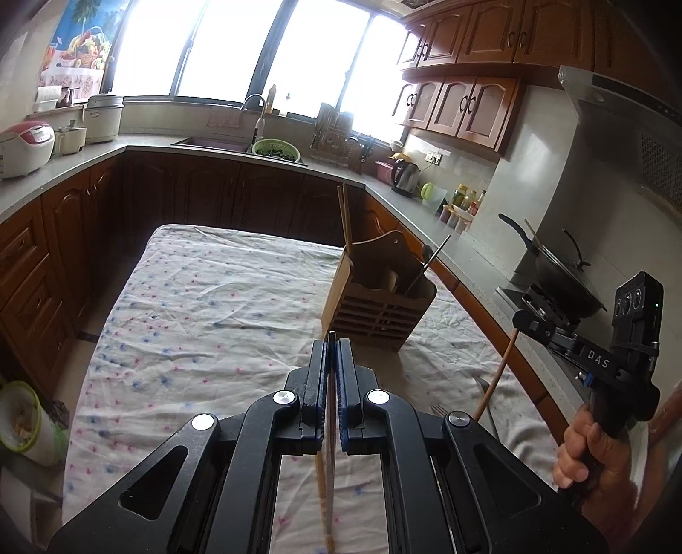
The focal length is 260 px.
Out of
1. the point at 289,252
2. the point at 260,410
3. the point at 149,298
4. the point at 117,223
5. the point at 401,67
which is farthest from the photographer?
the point at 401,67

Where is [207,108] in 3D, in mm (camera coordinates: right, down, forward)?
(-847, -1196, 1416)

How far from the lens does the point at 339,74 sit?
163.3 centimetres

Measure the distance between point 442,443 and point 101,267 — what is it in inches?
61.86

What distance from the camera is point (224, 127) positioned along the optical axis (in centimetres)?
151.6

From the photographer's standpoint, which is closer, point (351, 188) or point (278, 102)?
point (351, 188)

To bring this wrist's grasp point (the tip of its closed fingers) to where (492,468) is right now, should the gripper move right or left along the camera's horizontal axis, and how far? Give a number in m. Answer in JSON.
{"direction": "right", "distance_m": 0.046}

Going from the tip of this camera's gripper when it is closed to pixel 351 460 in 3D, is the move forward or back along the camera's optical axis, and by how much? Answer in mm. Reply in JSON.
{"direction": "forward", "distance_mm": 125}

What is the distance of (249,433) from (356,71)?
2361mm

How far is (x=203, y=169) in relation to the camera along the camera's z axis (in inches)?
47.19

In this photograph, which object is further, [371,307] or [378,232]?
[378,232]

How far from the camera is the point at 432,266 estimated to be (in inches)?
35.57

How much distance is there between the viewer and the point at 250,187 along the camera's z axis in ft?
4.368

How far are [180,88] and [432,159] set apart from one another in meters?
2.037

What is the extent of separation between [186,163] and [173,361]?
1.251 meters

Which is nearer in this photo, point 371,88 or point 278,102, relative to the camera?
point 278,102

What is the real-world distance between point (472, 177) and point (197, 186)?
1591 mm

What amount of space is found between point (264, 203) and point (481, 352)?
4.217ft

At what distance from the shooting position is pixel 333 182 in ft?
4.638

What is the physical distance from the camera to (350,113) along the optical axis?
1.618 metres

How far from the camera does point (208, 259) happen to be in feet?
1.611

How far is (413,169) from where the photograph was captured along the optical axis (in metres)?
1.528

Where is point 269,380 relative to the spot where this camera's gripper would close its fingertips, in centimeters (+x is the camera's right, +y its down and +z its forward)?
(-7.6, 9.6, 18.7)

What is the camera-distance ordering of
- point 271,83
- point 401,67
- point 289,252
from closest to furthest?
point 289,252 → point 401,67 → point 271,83

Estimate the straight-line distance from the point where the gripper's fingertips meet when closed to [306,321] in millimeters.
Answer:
313

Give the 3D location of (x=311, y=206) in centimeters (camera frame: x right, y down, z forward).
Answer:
(-9.5, -42.0, 147.1)

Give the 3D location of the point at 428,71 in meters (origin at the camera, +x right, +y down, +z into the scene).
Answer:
(0.641, -1.338, 1.204)
